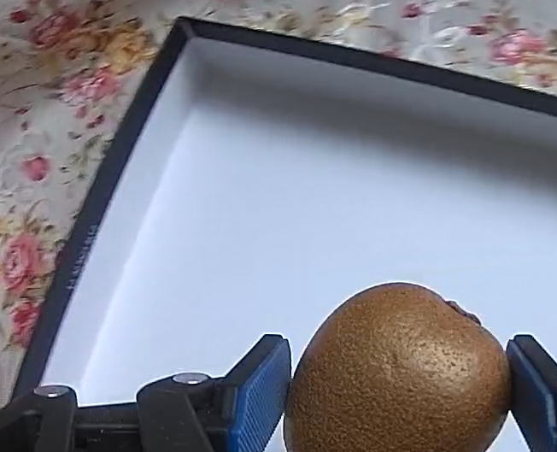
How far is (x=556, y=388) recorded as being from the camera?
103 mm

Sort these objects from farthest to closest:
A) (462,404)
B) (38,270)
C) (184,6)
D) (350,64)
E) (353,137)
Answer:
(184,6) → (38,270) → (353,137) → (350,64) → (462,404)

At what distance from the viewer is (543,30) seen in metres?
0.275

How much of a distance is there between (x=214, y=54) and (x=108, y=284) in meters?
0.111

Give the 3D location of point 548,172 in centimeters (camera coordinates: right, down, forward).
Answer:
(11.0, -2.2, 24.4)

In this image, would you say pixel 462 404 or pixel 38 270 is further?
pixel 38 270

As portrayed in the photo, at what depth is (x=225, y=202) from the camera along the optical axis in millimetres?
274

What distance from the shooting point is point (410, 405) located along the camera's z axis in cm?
12.2

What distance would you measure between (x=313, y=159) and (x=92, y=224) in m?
0.096

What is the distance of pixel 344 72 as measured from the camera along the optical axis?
0.255 meters

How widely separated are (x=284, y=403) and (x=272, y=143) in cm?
16.0

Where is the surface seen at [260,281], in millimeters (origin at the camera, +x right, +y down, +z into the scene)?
(-7, 22, 258)

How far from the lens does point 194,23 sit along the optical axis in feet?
0.888

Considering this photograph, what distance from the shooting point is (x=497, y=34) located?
279 millimetres

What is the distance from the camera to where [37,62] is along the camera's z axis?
0.955 ft

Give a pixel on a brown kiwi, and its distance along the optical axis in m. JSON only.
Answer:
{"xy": [396, 400], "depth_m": 0.122}

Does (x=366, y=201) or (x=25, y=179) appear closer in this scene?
(x=366, y=201)

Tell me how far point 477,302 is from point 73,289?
15.8 centimetres
